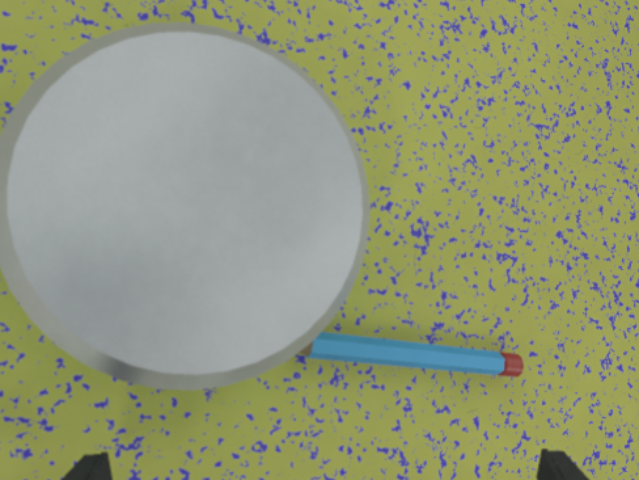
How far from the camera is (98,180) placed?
0.368 ft

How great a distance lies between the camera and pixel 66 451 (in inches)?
5.45

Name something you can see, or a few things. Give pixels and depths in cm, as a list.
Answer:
- can (178, 206): 11.7 cm
- pencil (411, 354): 16.6 cm

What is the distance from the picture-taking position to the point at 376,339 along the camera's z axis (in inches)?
6.52

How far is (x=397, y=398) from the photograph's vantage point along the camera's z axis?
172mm

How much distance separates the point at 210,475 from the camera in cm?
15.0

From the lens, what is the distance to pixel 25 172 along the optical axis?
0.353 ft

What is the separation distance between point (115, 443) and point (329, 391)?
61mm

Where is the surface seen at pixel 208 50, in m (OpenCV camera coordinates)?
(-0.025, -0.044, 0.122)

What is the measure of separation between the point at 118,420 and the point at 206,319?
0.157 ft

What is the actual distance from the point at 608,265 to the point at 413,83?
0.110 meters

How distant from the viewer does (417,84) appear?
0.600 ft

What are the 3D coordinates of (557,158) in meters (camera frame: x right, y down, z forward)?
(0.094, -0.033, 0.204)

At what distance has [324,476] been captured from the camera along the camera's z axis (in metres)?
0.162

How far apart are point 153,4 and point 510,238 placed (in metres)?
0.142
